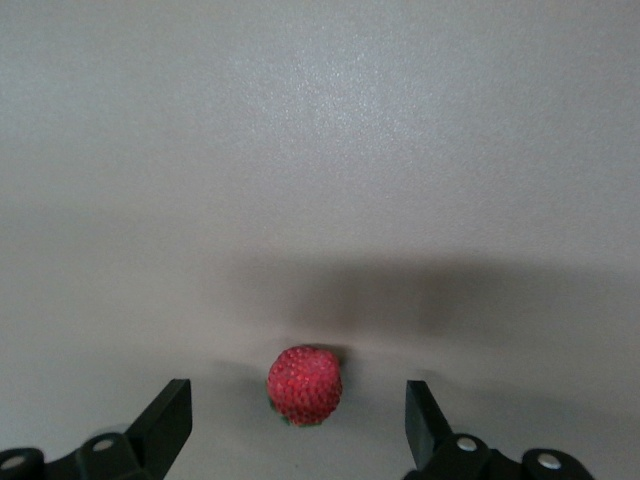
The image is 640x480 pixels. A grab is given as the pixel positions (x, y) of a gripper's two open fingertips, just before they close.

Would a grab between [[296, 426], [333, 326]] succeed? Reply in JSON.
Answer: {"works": true}

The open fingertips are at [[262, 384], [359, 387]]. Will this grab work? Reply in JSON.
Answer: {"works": true}

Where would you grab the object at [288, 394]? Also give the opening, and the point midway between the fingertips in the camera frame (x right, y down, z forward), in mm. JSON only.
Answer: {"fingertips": [[254, 346], [365, 406]], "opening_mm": 53, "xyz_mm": [-6, 56, 164]}

